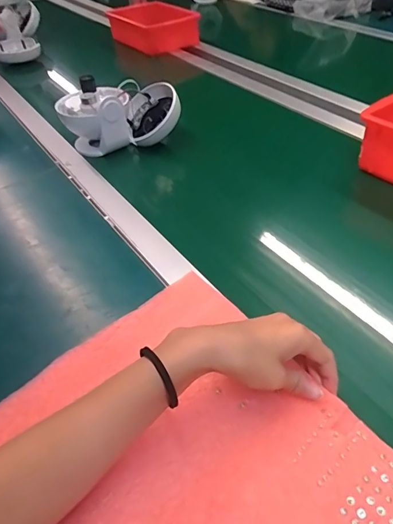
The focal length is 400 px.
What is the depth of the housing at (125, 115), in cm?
68.5
